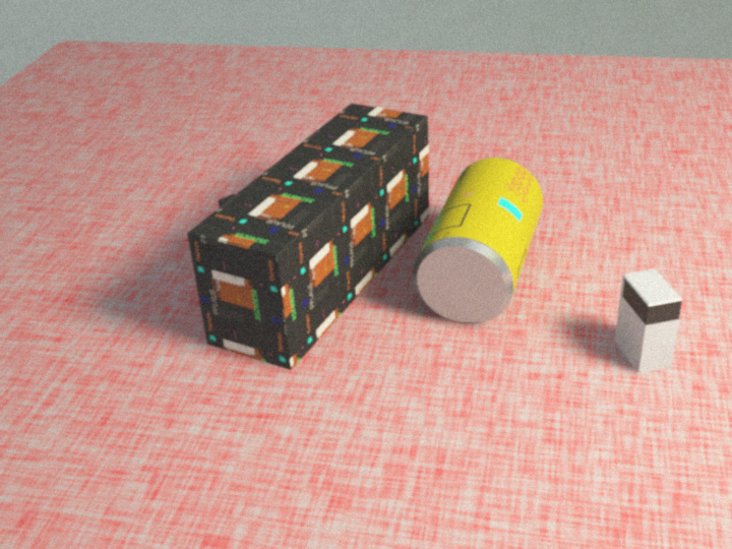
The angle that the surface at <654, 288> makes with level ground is 0 deg.
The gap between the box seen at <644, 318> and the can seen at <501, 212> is 6.5 centimetres.
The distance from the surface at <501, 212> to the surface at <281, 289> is 16.0 centimetres.
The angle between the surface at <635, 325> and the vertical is 0 deg.
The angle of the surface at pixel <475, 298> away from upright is 0 deg.
